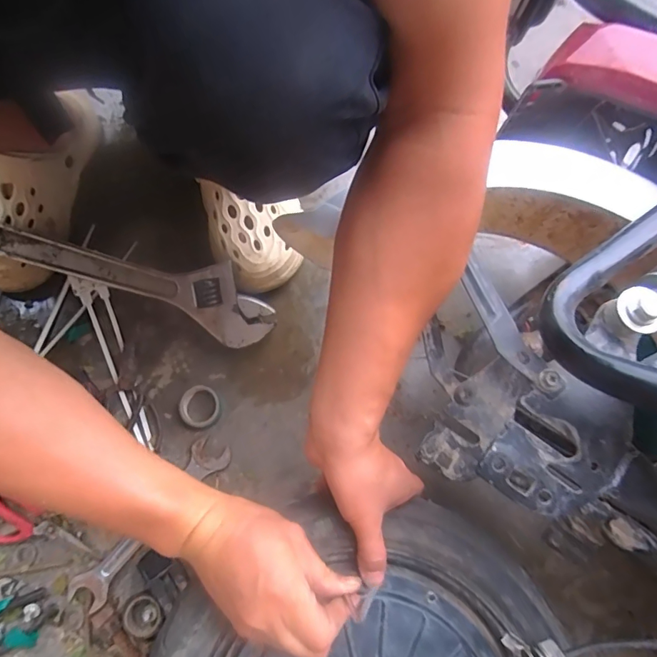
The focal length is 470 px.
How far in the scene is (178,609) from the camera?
0.362m

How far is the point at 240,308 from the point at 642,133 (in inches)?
17.08

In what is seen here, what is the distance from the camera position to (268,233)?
21.82 inches

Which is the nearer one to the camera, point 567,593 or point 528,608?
point 528,608

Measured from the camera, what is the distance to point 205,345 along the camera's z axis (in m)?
0.567

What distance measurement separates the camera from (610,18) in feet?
1.187

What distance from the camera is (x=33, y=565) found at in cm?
48.6

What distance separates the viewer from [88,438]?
0.305m

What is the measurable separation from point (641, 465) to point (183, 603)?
0.338m

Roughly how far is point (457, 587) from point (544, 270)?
0.403 meters

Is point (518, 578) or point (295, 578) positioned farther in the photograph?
point (518, 578)

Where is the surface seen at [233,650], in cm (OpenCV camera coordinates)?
(-7.5, 25.3, 36.3)

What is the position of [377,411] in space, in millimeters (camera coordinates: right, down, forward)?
(36, 61, 342)

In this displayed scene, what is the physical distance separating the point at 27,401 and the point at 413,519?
0.997 feet

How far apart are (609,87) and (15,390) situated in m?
0.467

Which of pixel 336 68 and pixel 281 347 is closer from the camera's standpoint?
pixel 336 68

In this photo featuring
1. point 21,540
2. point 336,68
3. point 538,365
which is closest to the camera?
point 336,68

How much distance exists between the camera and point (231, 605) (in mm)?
311

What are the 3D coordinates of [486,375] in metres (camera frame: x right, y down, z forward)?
(0.151, 0.045, 0.452)

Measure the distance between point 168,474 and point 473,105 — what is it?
1.019 ft

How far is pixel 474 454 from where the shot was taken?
1.431 ft

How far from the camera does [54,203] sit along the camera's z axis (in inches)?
22.17

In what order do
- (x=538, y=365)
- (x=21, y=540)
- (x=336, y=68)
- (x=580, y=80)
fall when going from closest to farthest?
1. (x=336, y=68)
2. (x=538, y=365)
3. (x=580, y=80)
4. (x=21, y=540)
